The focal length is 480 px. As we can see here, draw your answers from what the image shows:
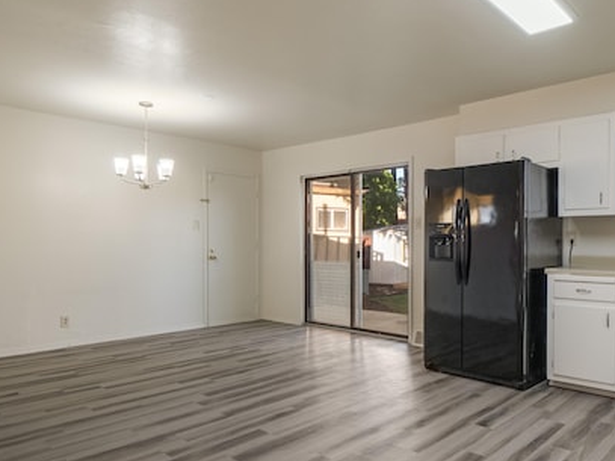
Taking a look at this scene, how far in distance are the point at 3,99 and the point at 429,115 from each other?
163 inches

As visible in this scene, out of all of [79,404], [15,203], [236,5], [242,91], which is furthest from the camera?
[15,203]

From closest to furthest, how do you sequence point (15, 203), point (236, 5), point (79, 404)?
1. point (236, 5)
2. point (79, 404)
3. point (15, 203)

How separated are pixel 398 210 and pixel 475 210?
1.90m

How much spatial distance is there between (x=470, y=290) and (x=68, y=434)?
118 inches

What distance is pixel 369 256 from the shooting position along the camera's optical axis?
20.0 feet

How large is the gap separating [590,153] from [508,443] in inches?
93.1

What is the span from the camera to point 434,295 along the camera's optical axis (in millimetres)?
4155

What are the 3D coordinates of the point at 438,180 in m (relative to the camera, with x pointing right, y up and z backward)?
(1.17, 0.44, -4.14)

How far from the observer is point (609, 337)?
3210 mm

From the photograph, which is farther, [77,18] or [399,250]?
[399,250]

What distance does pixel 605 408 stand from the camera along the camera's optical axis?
3019 mm

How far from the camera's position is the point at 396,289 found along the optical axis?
19.3 ft

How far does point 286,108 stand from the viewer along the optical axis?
16.3ft

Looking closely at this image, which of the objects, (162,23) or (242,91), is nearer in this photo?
(162,23)

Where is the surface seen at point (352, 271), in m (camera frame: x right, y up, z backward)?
(0.61, -0.54, -6.20)

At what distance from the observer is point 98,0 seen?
9.56 feet

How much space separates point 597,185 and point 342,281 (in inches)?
138

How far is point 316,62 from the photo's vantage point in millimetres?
3693

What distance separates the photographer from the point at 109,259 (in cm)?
583

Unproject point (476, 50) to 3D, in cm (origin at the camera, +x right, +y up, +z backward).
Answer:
(119, 126, -328)

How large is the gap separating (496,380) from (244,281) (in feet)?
13.9

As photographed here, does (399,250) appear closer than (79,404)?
No
